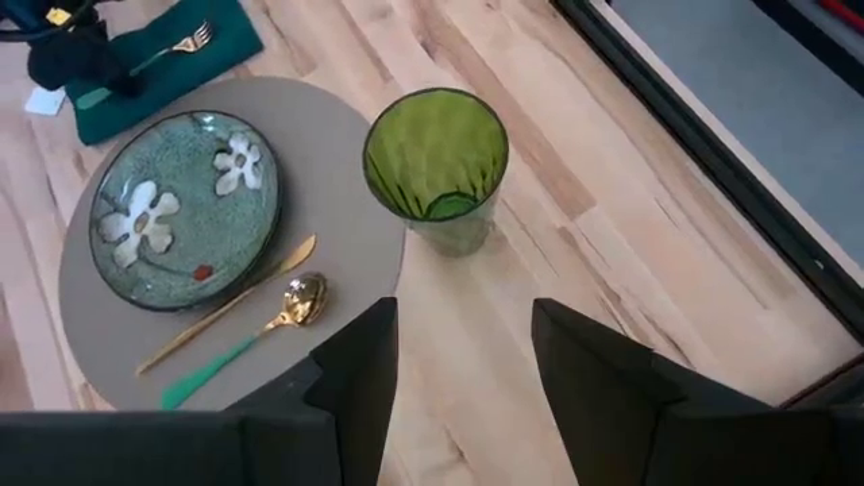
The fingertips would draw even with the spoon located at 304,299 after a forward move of 26.2 cm.
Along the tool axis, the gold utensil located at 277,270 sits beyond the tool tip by 30.1 cm.
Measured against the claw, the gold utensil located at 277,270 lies left.
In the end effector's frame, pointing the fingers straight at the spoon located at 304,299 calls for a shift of 12.6 cm left and 13.2 cm down.
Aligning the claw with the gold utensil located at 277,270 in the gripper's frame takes 16.3 cm left and 12.1 cm down.
